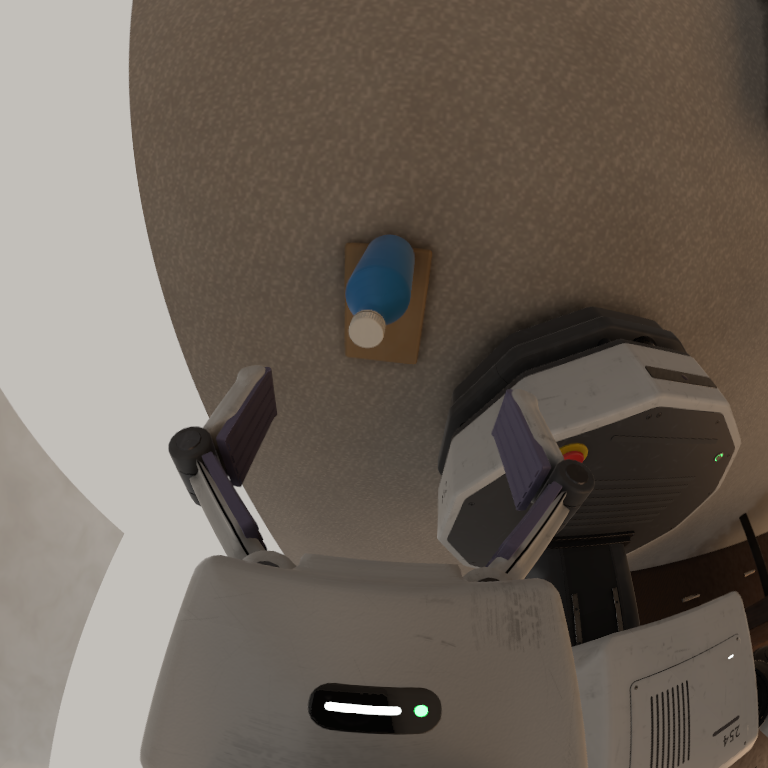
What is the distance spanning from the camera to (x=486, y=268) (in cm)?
46.3

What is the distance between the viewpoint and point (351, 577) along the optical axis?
53mm

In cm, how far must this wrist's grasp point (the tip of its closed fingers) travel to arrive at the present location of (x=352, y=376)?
49.8

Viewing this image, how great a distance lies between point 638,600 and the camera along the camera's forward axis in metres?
1.189

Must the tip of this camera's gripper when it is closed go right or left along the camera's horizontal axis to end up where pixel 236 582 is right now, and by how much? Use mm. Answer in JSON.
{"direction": "left", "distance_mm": 27}

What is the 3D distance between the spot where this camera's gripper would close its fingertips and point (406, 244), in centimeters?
35.0

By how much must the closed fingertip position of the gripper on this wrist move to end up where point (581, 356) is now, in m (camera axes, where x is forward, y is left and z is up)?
(0.237, -0.253, 0.043)

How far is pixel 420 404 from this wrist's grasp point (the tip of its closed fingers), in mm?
526

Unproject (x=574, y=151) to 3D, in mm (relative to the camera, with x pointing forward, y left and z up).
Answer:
(323, -263, 321)

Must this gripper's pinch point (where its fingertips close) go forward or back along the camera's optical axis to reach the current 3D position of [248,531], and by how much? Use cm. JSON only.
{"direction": "back", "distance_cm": 6.5}

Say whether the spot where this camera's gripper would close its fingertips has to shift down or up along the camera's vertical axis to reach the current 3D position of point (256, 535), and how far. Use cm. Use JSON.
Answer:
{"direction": "down", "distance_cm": 3.1}

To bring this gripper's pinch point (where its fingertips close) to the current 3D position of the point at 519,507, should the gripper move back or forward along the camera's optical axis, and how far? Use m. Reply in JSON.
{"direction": "back", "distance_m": 0.031}

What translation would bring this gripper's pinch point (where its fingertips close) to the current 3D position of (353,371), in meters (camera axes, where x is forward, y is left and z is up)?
(0.485, 0.059, 0.031)

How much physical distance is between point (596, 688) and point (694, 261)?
64.3 centimetres

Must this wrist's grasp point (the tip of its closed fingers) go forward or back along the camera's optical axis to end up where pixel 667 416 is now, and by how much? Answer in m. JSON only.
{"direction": "forward", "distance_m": 0.146}

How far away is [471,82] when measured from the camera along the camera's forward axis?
11.40 inches

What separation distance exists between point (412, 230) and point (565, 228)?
0.757ft

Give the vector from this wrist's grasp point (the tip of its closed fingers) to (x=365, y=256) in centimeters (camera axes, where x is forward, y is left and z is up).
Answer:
(23.6, 2.3, 15.9)

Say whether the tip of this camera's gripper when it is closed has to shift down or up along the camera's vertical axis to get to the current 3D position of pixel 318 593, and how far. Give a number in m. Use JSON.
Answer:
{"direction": "down", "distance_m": 0.028}

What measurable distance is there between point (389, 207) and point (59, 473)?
270.6cm
